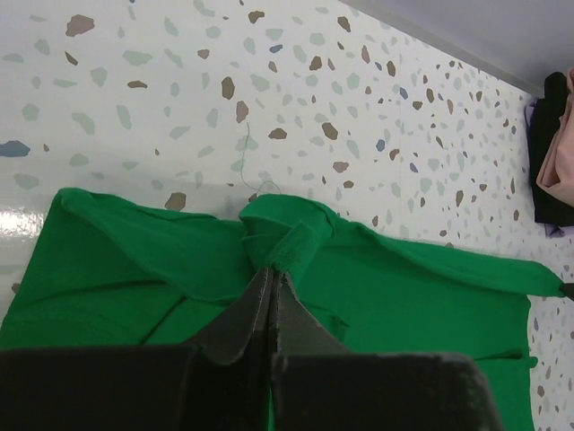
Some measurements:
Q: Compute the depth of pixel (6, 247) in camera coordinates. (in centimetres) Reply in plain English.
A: The distance from the camera to pixel (6, 247) is 22.3 centimetres.
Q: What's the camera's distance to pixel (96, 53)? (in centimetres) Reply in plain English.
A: The picture puts pixel (96, 53) at a depth of 25.7 centimetres.
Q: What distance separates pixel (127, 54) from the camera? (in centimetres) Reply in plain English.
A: From the look of it, pixel (127, 54) is 26.8 centimetres from the camera.
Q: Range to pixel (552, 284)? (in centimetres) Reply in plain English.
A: Pixel (552, 284) sits 47.0 centimetres from the camera.
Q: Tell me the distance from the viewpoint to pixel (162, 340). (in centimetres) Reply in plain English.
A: The camera is separated from pixel (162, 340) by 25.2 centimetres.
